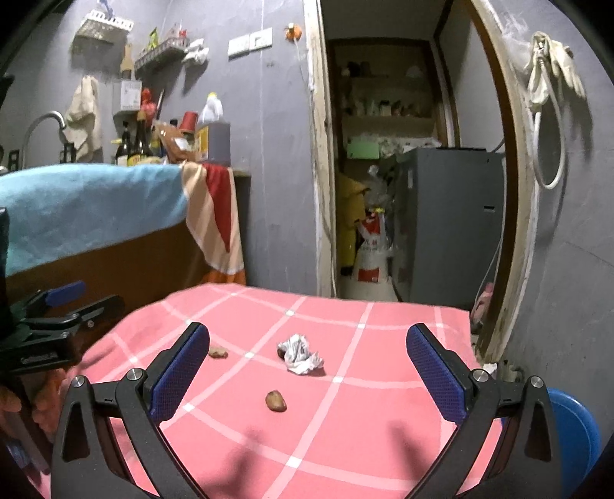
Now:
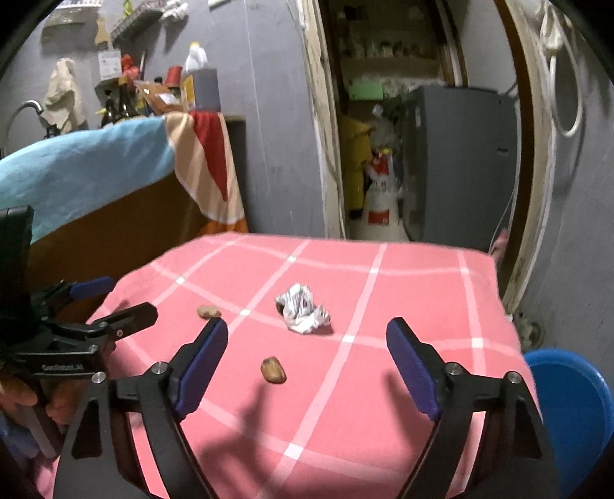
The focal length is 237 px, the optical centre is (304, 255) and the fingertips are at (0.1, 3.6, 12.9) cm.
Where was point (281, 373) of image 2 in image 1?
[283, 403]
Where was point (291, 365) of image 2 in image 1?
[291, 398]
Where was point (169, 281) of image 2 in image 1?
[179, 321]
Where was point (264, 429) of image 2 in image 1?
[268, 445]
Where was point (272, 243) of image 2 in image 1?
[273, 298]
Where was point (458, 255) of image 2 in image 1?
[435, 312]
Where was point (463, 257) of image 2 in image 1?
[440, 313]
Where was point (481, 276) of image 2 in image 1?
[455, 330]
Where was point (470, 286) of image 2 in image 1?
[444, 339]
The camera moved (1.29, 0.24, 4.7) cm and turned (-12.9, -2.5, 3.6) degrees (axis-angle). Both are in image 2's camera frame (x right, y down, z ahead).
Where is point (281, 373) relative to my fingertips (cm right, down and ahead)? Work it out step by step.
Same point in image 1: (283, 403)
Lens distortion: too large to triangulate
Estimated depth ~ 15.4 cm
Right of the camera ~ -1.6 cm
Down from the camera ~ 8.4 cm
From the fingertips = (right, down, depth) - fingertips = (-1.6, 8.4, 15.4) - (0.1, 3.6, 12.9) = (-1.7, 4.8, 2.5) cm
Between the fingers? no
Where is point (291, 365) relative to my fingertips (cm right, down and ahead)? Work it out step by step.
Same point in image 1: (291, 398)
Lens distortion: too large to triangulate
Estimated depth ~ 16.7 cm
Right of the camera ~ -1.0 cm
Down from the camera ~ 8.4 cm
From the fingertips = (right, down, depth) - fingertips = (-1.0, 8.4, 16.7) - (0.1, 3.6, 12.9) = (-1.1, 4.8, 3.8) cm
Between the fingers? no
